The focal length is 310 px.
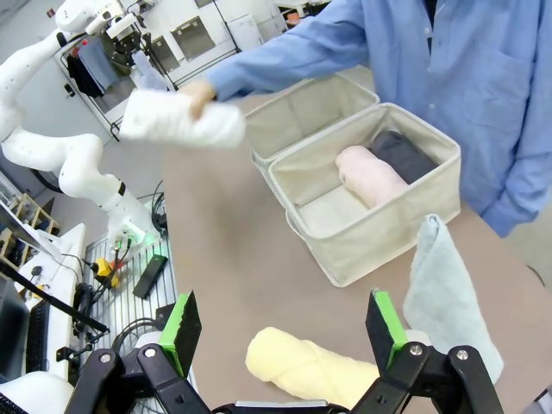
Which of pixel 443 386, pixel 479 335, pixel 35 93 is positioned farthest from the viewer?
pixel 35 93

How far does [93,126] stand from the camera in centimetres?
393.6

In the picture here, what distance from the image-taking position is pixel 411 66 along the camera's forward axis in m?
0.486

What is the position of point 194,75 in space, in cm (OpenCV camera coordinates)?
(-121.9, -204.9, 420.9)

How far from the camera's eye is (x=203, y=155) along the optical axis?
962 mm

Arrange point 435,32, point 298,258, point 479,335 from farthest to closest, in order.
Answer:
point 298,258 > point 435,32 > point 479,335

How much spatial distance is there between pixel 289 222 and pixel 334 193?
0.382 ft

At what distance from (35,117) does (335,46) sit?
4.676 meters

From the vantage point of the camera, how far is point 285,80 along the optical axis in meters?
0.568

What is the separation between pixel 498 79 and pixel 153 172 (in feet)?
9.976

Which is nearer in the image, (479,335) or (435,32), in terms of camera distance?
(479,335)

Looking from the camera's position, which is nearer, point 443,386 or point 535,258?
point 443,386

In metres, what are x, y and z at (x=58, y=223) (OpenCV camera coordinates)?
(-2.571, 0.117, 3.045)

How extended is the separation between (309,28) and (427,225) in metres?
0.442

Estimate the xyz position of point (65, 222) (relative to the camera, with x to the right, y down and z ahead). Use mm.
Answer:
(-2415, 103, 2994)

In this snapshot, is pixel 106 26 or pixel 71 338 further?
pixel 71 338

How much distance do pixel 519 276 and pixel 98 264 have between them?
1.133m

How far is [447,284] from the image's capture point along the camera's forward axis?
310 mm

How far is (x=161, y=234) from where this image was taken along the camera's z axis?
1.007 meters

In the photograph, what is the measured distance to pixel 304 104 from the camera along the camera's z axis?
0.761 metres

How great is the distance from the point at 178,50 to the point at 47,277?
12.802 feet

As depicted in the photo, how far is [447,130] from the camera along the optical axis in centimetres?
49.4

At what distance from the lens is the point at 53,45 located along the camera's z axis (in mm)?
649
